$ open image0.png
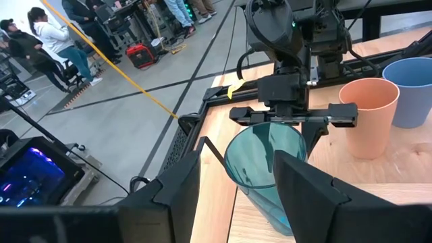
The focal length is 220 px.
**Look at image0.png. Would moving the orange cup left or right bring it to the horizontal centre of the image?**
left

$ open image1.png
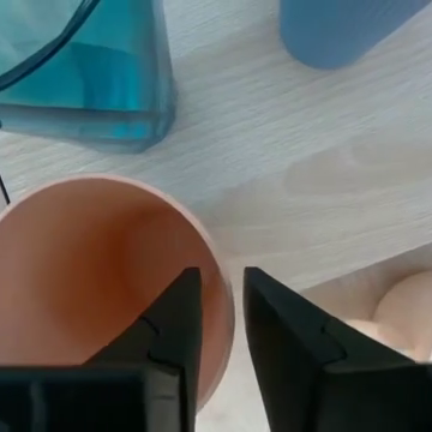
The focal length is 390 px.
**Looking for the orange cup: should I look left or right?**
left

